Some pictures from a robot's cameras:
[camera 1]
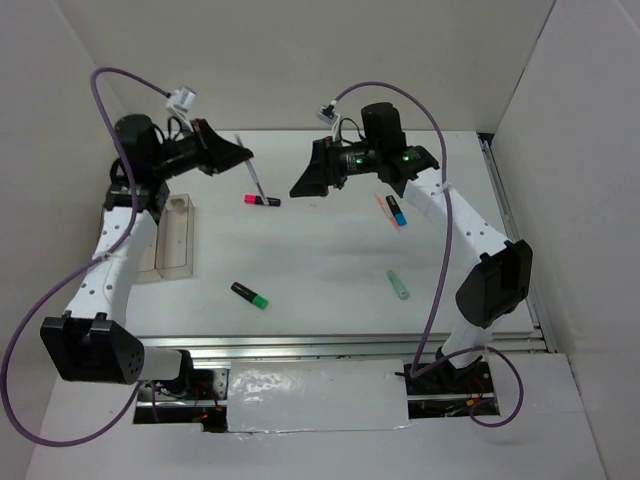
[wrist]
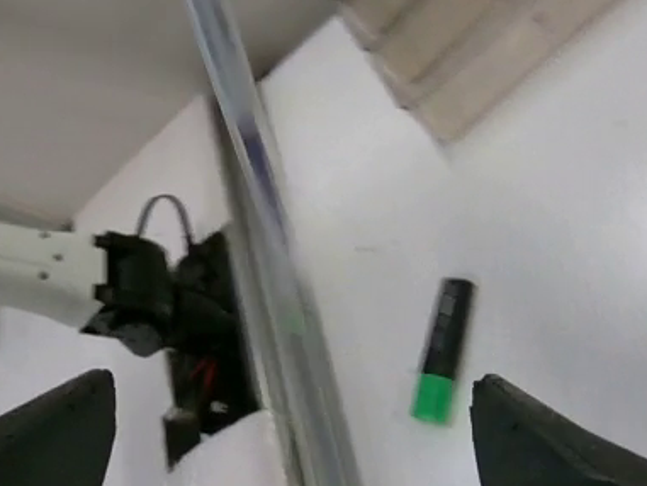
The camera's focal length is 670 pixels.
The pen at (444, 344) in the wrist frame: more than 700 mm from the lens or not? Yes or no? No
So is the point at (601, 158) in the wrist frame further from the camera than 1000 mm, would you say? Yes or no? No
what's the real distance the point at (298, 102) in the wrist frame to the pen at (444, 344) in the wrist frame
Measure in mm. Around 323 mm, point to point.
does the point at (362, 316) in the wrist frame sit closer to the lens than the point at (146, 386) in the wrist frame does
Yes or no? Yes
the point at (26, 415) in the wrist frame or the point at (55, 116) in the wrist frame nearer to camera The point at (26, 415) in the wrist frame, by the look of it.
